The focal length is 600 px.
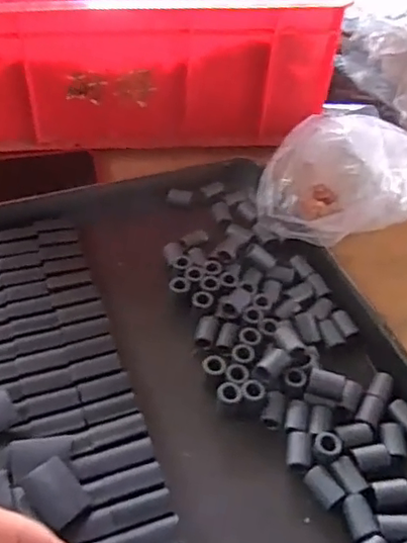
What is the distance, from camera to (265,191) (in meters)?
0.462

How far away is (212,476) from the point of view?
13.75 inches

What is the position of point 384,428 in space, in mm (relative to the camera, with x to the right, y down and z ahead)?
(106, 91, 372)

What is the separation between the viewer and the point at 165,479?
1.116ft

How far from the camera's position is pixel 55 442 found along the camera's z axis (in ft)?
1.135

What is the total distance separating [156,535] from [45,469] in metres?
0.068

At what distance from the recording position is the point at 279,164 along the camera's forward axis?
45.4cm

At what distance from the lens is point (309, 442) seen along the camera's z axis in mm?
361

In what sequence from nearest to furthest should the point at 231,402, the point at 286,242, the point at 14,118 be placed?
the point at 231,402
the point at 286,242
the point at 14,118

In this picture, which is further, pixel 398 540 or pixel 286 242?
pixel 286 242

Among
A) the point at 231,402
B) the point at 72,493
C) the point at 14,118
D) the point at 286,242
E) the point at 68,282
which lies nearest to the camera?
the point at 72,493

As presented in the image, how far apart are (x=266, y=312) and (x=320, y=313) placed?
1.60 inches

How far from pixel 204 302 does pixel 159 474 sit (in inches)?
4.73

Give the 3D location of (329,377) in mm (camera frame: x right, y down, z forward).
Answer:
(76, 64, 379)

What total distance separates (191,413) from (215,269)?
10.9 cm

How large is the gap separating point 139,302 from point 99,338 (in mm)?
40

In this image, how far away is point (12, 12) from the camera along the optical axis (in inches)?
17.82

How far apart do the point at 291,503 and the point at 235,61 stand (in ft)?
1.115

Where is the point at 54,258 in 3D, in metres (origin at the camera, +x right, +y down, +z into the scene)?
(-0.113, -0.010, 0.443)

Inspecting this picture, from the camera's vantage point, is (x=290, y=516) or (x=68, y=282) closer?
(x=290, y=516)

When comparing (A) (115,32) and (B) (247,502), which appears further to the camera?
(A) (115,32)

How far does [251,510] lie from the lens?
0.342 metres

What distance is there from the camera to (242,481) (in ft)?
1.154
